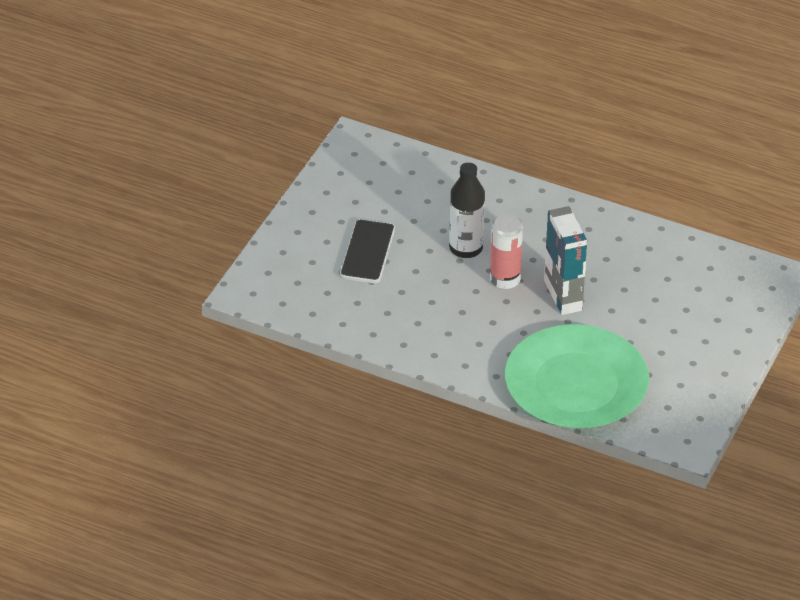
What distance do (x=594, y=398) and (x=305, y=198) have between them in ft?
2.289

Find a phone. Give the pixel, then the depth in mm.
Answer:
(367, 251), 5418 mm

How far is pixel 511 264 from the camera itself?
532.0 cm

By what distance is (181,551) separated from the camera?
5.744m

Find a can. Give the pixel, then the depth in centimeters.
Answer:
[506, 251], 529.7 centimeters

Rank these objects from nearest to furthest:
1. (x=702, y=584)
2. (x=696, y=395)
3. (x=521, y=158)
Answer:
(x=696, y=395) → (x=702, y=584) → (x=521, y=158)

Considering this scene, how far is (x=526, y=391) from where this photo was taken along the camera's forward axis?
5.175 meters

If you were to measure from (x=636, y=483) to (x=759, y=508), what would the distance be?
9.30 inches

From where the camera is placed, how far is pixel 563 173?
6.499 metres

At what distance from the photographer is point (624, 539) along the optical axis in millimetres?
5774

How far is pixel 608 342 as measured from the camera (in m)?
5.254

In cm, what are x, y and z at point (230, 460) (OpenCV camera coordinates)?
(-32.3, 30.6, 590.9)

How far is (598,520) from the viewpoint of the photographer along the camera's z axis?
228.63 inches

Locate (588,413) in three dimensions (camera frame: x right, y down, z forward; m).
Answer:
(0.313, 0.188, 5.146)

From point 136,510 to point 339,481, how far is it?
38.7 centimetres

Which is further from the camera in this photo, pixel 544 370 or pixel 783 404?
pixel 783 404

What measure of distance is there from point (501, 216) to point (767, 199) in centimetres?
129.1

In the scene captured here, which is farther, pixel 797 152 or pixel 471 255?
pixel 797 152

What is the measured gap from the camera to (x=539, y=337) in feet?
17.247
